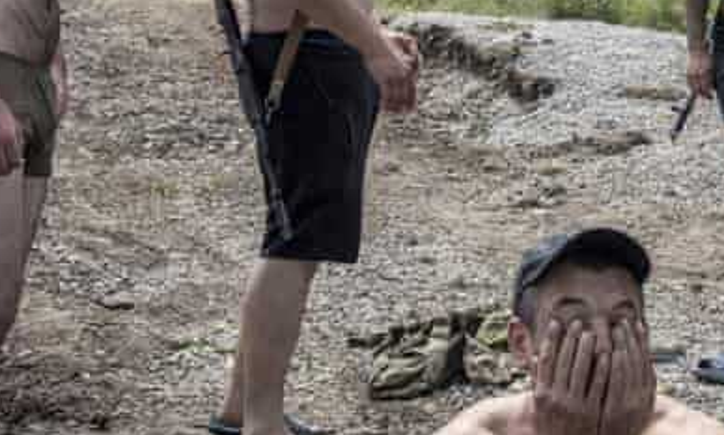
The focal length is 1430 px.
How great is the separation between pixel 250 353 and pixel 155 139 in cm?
629

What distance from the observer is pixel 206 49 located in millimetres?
12756

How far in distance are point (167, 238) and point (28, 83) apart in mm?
4305

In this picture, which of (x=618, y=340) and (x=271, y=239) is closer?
(x=618, y=340)

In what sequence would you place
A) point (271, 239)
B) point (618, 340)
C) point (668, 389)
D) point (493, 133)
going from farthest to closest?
point (493, 133), point (668, 389), point (271, 239), point (618, 340)

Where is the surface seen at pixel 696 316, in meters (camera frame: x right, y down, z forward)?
(1.45, 0.43, 6.13)

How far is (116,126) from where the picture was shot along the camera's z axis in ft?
34.5

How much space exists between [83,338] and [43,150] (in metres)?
2.31

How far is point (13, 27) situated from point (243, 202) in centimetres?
525

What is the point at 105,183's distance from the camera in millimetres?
9024

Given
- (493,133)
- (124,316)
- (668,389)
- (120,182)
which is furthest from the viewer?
(493,133)

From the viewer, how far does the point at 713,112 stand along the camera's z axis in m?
10.2

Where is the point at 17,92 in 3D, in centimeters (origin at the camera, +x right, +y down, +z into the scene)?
(-82, -30, 352)

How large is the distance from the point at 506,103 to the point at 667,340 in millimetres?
5885

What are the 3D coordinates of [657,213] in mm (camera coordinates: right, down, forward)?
(1758, -17, 8411)

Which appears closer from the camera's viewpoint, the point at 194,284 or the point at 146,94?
the point at 194,284

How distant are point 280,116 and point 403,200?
16.1ft

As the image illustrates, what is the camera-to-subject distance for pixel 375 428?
4806 mm

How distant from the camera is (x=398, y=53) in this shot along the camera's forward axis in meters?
3.88

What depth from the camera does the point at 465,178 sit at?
9791 millimetres

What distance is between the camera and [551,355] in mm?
2257

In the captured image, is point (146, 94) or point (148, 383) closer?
point (148, 383)

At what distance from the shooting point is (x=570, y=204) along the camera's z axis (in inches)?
347
